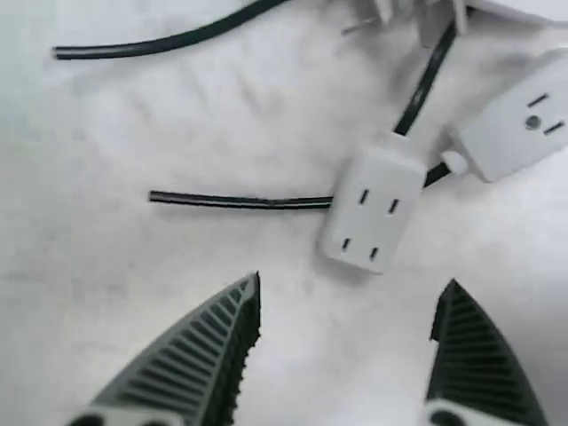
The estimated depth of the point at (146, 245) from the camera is 19.3cm.
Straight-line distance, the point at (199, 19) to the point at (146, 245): 10.4cm.
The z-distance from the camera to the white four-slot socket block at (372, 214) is 16.2cm.
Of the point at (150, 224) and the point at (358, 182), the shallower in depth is the point at (358, 182).
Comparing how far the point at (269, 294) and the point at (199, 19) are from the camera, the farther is the point at (269, 294).
